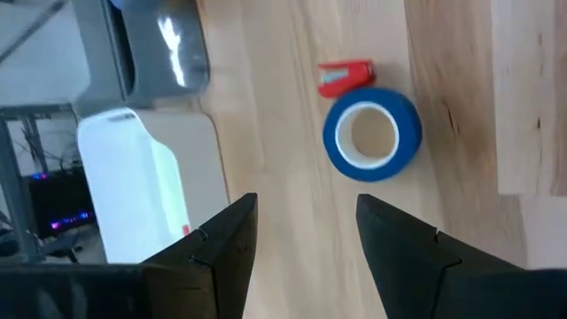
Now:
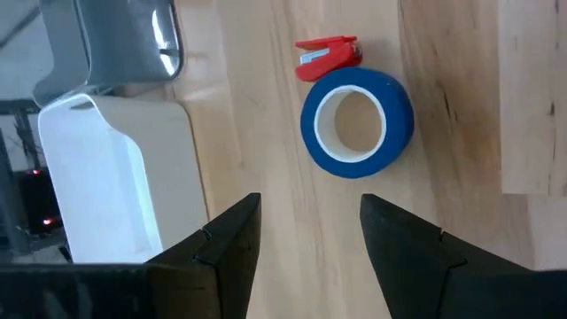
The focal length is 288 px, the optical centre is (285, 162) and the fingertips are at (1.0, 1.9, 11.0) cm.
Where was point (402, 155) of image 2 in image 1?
[411, 162]
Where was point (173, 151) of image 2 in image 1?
[202, 158]
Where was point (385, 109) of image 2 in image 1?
[398, 123]
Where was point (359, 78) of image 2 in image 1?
[374, 96]
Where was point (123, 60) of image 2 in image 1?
[157, 77]
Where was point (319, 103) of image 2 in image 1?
[339, 117]
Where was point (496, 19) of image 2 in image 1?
[491, 48]
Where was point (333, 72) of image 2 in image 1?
[351, 90]
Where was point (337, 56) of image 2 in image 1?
[355, 76]
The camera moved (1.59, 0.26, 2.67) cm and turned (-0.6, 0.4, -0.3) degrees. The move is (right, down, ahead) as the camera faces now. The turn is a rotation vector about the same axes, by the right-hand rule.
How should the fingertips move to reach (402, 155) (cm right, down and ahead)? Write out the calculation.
In image 1: (411, 162)
Lens distortion: small
Corrected for the turn = (411, 162) rotated by (0.6, -0.4, 0.3) degrees = (409, 160)
Parallax in x = 409 − 402 = 7 px, too small to triangulate
Estimated depth ≈ 17.3 cm
Right of the camera = (x − centre x) × depth ÷ focal length = (402 − 285) × 17.3 ÷ 288 = 7.0 cm
Down from the camera = (y − centre y) × depth ÷ focal length = (155 − 162) × 17.3 ÷ 288 = -0.4 cm
From the fingertips = (right, down, depth) − fingertips = (7.0, -0.4, 17.3) − (1.0, 1.9, 11.0) = (6.0, -2.3, 6.3) cm
Would the fingertips close on that exact spot? no
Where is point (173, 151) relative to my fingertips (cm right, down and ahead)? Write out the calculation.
In image 1: (202, 158)
Lens distortion: small
Corrected for the turn = (202, 158) rotated by (0.6, -0.4, 0.3) degrees = (200, 155)
Parallax in x = 200 − 173 = 27 px
Pixels from centre = 200 − 285 = -85 px
Depth = (focal length × move right − pixels from centre × move ahead) ÷ parallax = (288 × 1.59 − (-85) × 2.67) ÷ 27 = (457.92 − (-226.95)) ÷ 27 = 684.87 ÷ 27 = 25.4 cm
Right of the camera = (x − centre x) × depth ÷ focal length = (173 − 285) × 25.4 ÷ 288 = -9.9 cm
Down from the camera = (y − centre y) × depth ÷ focal length = (151 − 162) × 25.4 ÷ 288 = -1.0 cm
From the fingertips = (right, down, depth) − fingertips = (-9.9, -1.0, 25.4) − (1.0, 1.9, 11.0) = (-10.9, -2.9, 14.4) cm
Would the fingertips close on that exact spot? no
